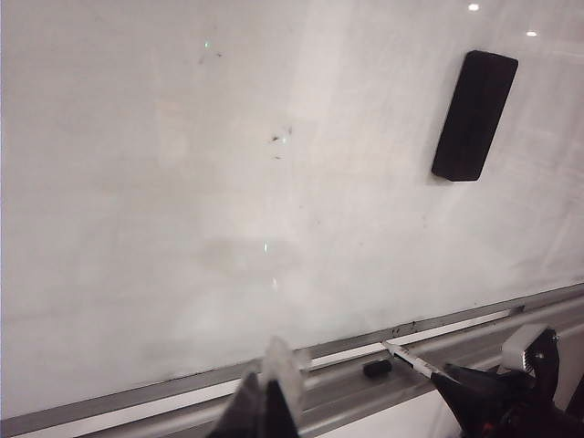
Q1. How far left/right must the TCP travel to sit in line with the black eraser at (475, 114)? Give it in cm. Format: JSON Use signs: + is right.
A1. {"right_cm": 17.7}

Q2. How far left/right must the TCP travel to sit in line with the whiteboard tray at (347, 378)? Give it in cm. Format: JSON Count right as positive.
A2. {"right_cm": 6.1}

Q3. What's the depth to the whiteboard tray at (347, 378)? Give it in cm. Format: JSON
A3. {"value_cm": 47.9}

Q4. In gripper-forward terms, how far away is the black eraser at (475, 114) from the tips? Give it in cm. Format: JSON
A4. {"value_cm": 34.1}

